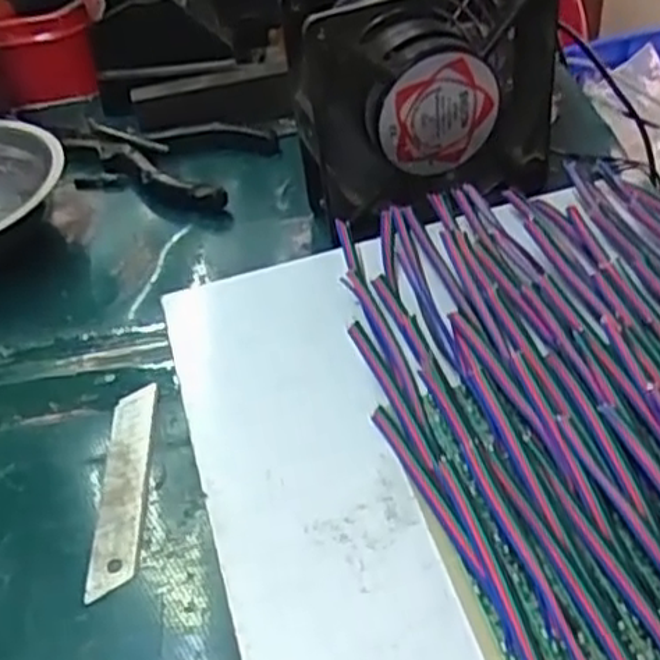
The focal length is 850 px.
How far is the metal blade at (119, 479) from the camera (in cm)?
33.2
